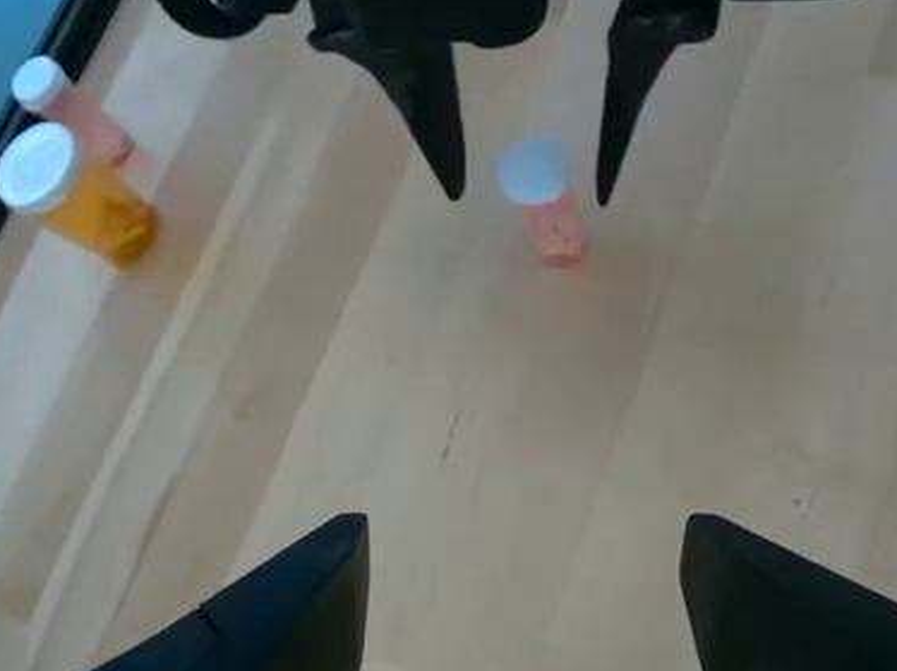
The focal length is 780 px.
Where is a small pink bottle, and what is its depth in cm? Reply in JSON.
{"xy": [49, 97], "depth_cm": 38.5}
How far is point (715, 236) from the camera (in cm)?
31.9
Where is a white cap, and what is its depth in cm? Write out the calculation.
Pixel: (44, 156)
Opposite edges: (3, 198), (74, 141)
Apparent span = √((74 - 3)² + (198 - 141)²) = 91 px
Real span ≈ 4.3 cm
Distance = focal length · real span / apparent span = 780 · 4.3 / 91 = 36.9 cm
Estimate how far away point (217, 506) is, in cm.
35.5
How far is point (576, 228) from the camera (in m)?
0.32
